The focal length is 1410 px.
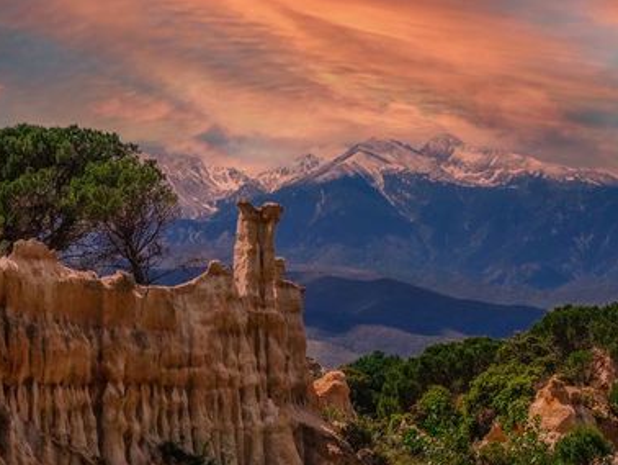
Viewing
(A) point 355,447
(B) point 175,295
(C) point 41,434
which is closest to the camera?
(C) point 41,434

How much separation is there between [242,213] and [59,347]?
20.7m

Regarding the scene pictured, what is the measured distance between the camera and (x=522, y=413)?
70338 millimetres

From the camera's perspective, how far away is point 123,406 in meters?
57.9

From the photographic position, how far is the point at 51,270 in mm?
54840

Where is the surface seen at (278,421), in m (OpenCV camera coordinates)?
(-1.46, 9.08, 68.00)

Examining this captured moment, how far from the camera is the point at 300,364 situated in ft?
238

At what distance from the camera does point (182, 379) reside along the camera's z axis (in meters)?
62.6

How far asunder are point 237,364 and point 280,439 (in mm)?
4208

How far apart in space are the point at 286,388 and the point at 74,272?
16.6 meters

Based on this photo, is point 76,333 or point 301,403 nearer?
point 76,333

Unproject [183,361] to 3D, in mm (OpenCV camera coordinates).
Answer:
(-5560, 5699, 62635)

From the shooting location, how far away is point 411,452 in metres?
77.2

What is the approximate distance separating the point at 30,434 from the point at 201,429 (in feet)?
44.5

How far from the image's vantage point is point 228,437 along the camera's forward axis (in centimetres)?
6485

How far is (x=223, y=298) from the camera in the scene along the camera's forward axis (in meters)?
67.1

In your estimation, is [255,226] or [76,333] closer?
[76,333]

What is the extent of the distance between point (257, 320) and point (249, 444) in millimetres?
6753

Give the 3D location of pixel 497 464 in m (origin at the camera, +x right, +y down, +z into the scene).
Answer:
(9.07, 11.12, 68.12)

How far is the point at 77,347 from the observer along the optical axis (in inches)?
2153

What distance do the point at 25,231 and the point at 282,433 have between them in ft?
69.3

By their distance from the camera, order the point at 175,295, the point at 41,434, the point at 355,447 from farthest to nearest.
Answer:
1. the point at 355,447
2. the point at 175,295
3. the point at 41,434

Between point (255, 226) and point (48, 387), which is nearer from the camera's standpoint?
point (48, 387)
